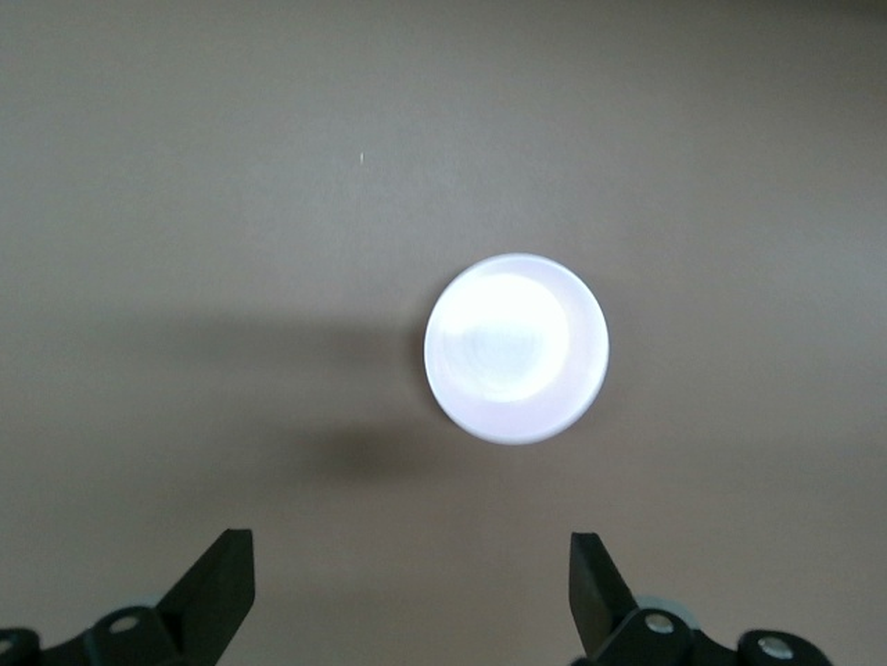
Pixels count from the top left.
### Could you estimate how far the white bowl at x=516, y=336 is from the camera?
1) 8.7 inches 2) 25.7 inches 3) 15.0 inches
3) 15.0 inches

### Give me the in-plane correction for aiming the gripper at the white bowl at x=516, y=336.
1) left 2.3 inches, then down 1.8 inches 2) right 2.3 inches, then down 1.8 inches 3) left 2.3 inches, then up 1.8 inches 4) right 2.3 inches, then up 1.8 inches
4) right 2.3 inches, then up 1.8 inches

